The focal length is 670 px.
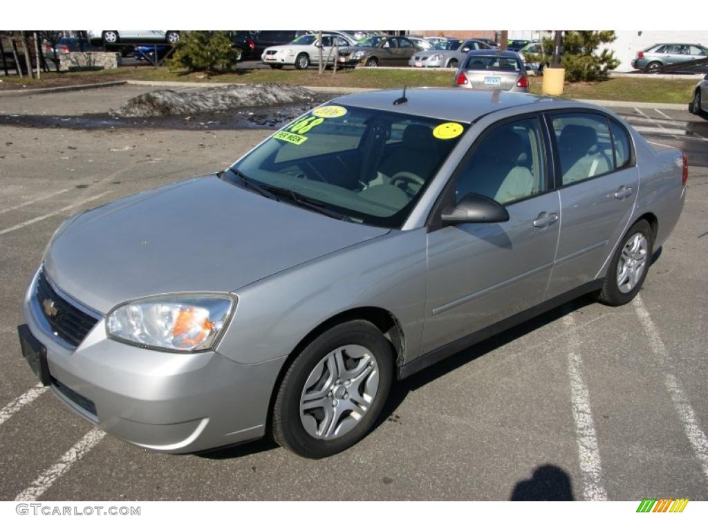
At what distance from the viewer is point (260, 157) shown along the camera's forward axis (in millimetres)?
4434

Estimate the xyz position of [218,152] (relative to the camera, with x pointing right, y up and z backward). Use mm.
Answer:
(-2227, 1863, -11094)

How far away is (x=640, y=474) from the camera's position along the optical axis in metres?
3.29

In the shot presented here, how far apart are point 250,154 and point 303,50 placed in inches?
975

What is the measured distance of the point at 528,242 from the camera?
400 cm

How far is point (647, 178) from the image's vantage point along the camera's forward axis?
198 inches

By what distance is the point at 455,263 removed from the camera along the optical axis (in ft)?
11.8

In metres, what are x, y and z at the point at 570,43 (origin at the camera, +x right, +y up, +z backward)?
(7.70, 7.87, -23.91)

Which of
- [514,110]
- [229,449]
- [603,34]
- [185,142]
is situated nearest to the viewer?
[229,449]

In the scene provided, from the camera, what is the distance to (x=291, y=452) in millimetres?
3309

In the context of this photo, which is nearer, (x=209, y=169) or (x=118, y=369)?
(x=118, y=369)

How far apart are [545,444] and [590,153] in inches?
84.5

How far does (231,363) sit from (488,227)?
1.70 m

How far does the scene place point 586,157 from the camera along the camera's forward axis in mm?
4605

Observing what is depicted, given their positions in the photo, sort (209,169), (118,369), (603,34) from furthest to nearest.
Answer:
(603,34) → (209,169) → (118,369)

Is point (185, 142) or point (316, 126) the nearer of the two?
point (316, 126)

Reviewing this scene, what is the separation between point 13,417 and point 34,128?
1108 cm

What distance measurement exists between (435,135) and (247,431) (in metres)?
2.00

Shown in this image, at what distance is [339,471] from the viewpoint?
3.25m

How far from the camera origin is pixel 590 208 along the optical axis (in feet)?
14.6

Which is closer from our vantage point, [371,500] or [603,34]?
[371,500]

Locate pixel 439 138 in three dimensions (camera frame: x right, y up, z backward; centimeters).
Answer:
(49, 73, -388)

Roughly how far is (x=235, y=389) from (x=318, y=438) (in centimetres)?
61
